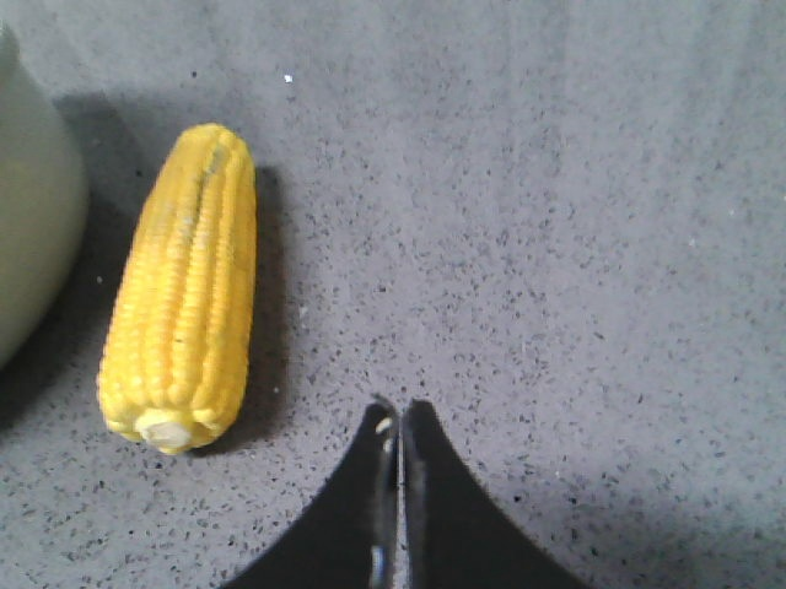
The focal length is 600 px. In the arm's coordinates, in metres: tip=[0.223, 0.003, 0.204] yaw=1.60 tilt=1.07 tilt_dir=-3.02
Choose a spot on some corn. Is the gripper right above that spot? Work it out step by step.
Corn: at (183, 287)
Spot straight below the gripper: (451, 575)
Offset right in the picture ≈ -0.082 m
Offset up in the picture ≈ 0.087 m
Picture right, in the arm's axes = (cos(yaw), sin(yaw)) = (cos(1.60), sin(1.60)) = (-0.029, 1.000)
Picture up, in the arm's axes = (-sin(yaw), cos(yaw)) = (-1.000, -0.029)
Move = offset right × picture right + offset up × picture up = -0.082 × (-0.029, 1.000) + 0.087 × (-1.000, -0.029) = (-0.085, -0.085) m
New position = tip + move = (0.223, 0.003) + (-0.085, -0.085) = (0.138, -0.082) m
Length of the move = √((-0.085)² + (-0.085)²) = 0.120 m
Lined up (within 0.02 m)? 0.120 ≥ 0.02, so no
